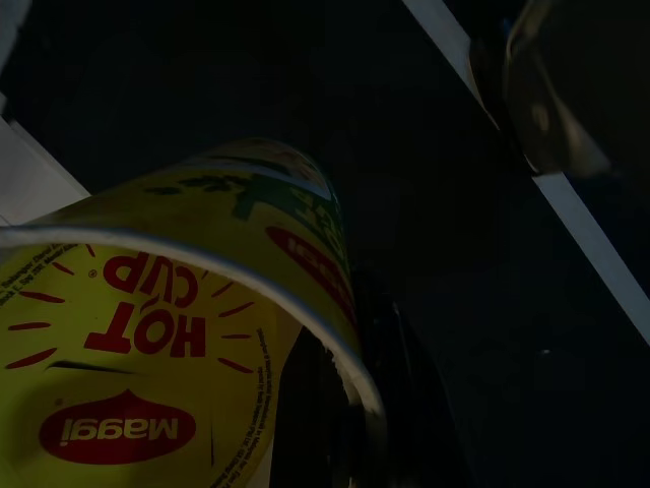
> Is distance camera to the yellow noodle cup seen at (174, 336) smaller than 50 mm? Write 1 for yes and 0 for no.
0
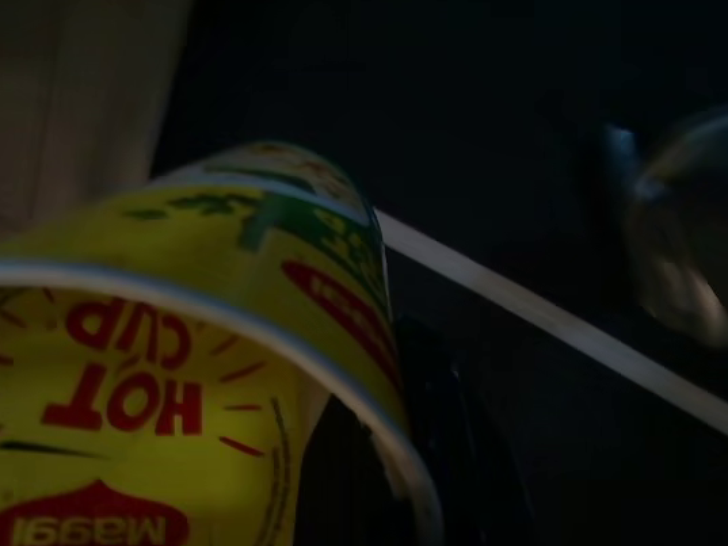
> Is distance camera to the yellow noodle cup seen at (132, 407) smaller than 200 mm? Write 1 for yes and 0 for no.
1
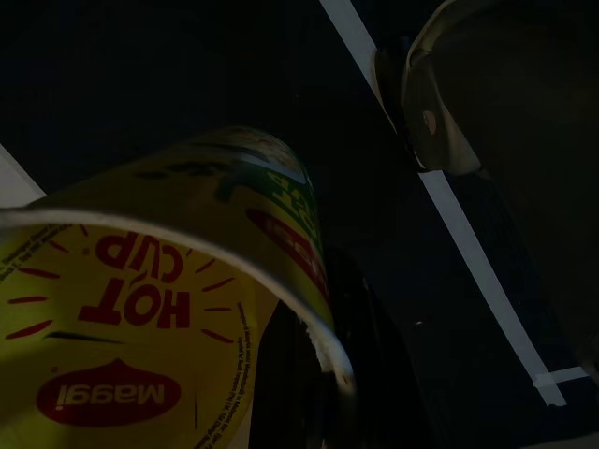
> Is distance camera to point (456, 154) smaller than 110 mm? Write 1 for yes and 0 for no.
0
